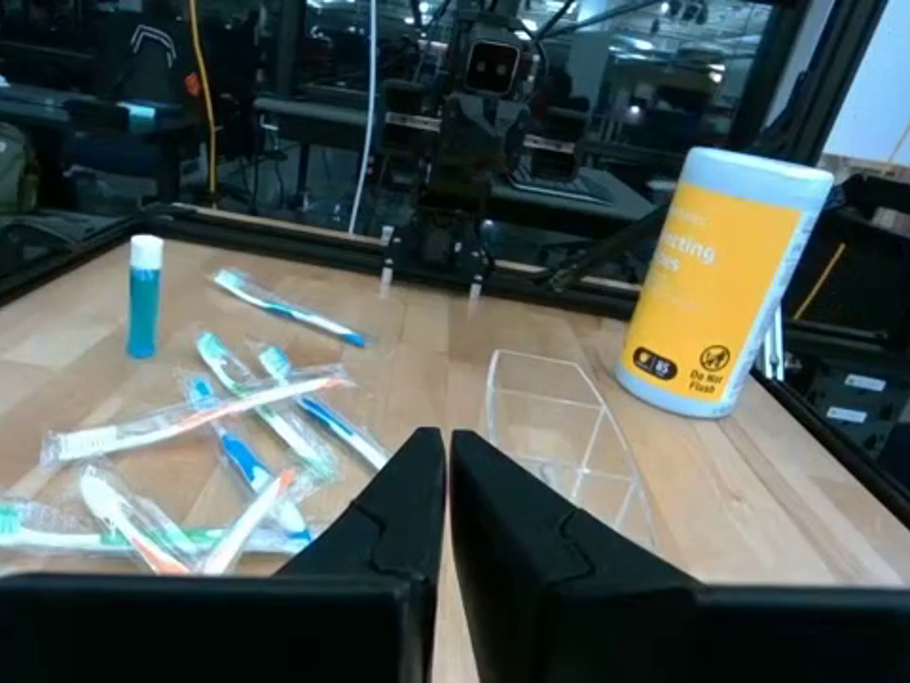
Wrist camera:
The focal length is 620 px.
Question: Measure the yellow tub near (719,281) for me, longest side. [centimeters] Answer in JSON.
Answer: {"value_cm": 21.4}

